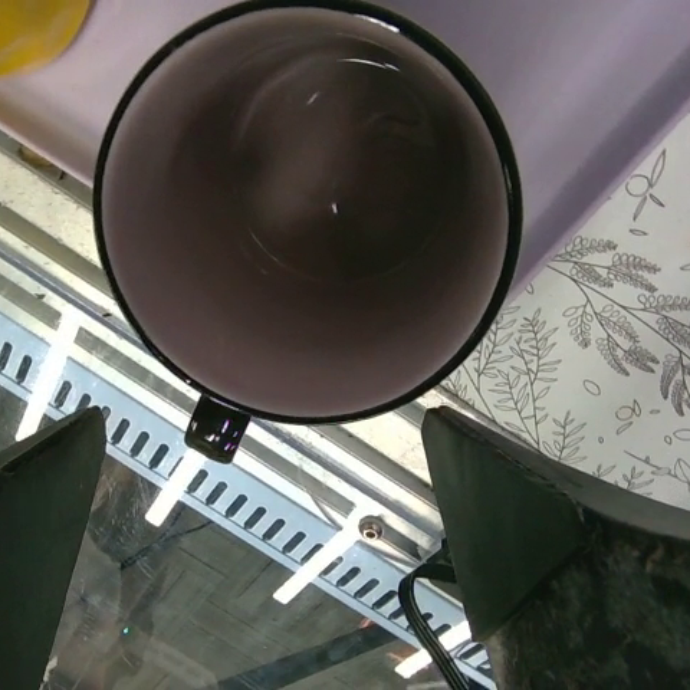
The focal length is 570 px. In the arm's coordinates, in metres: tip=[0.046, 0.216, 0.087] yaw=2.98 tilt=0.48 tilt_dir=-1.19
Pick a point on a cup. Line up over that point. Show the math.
Cup: at (308, 187)
Spot straight below the gripper: (319, 310)
Error right in the picture ≈ -0.003 m
Error up in the picture ≈ 0.048 m
Picture right, in the arm's axes = (cos(yaw), sin(yaw)) = (cos(2.98), sin(2.98)) = (-0.987, 0.161)
Picture up, in the arm's axes = (-sin(yaw), cos(yaw)) = (-0.161, -0.987)
Move = error right · picture right + error up · picture up = -0.003 · (-0.987, 0.161) + 0.048 · (-0.161, -0.987) = (-0.005, -0.048) m
Target = tip + move = (0.046, 0.216) + (-0.005, -0.048) = (0.041, 0.168) m
Length of the move = √((-0.005)² + (-0.048)²) = 0.048 m
Lined up before the move (within 0.02 m)? 0.048 ≥ 0.02, so no
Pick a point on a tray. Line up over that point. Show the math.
Tray: at (588, 79)
Spot straight below the gripper: (319, 310)
Error right in the picture ≈ 0.077 m
Error up in the picture ≈ 0.080 m
Picture right, in the arm's axes = (cos(yaw), sin(yaw)) = (cos(2.98), sin(2.98)) = (-0.987, 0.161)
Picture up, in the arm's axes = (-sin(yaw), cos(yaw)) = (-0.161, -0.987)
Move = error right · picture right + error up · picture up = 0.077 · (-0.987, 0.161) + 0.080 · (-0.161, -0.987) = (-0.089, -0.067) m
Target = tip + move = (0.046, 0.216) + (-0.089, -0.067) = (-0.043, 0.149) m
Length of the move = √((-0.089)² + (-0.067)²) = 0.111 m
Lined up before the move (within 0.02 m)? 0.111 ≥ 0.02, so no
